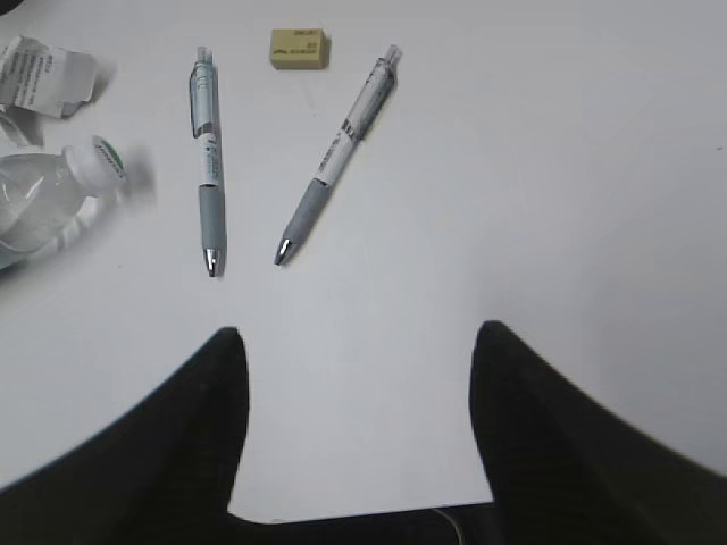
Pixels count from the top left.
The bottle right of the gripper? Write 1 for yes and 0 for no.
0
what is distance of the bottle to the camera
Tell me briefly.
Close to 0.315 m.
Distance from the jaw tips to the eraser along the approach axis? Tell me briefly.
The eraser is 0.256 m ahead.
